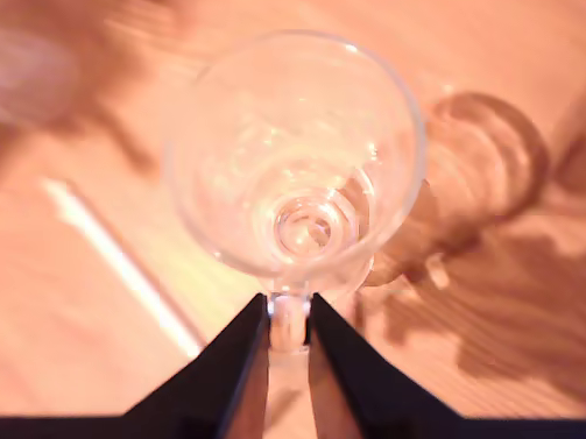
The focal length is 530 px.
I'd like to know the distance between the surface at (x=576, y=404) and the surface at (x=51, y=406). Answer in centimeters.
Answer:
About 27.5 cm.
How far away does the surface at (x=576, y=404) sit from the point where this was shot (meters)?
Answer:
About 0.252 m.
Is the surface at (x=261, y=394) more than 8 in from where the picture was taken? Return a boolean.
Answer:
False
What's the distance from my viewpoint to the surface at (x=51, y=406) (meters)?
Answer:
About 0.308 m.
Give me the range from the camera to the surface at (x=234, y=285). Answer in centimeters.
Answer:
About 28.8 cm.
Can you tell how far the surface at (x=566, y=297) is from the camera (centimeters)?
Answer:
About 25.4 cm.
